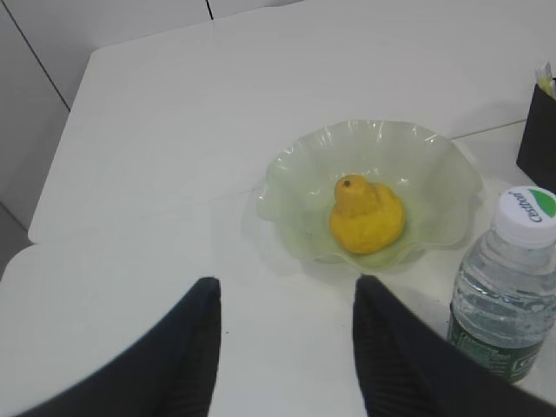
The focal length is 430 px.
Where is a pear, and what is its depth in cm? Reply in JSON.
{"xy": [365, 215], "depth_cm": 39.9}
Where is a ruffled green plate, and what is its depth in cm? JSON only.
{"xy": [287, 187], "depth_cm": 48.7}
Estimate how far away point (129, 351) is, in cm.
8.1
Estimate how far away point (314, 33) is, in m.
0.833
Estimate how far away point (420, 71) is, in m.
0.669
